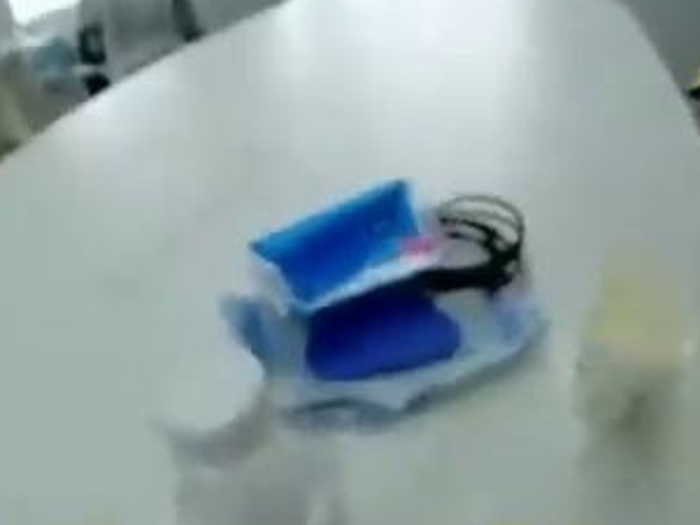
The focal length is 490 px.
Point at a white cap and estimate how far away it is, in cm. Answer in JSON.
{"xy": [215, 396], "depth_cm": 12.5}
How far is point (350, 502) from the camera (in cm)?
27.7
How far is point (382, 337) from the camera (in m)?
0.342
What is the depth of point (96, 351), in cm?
40.0
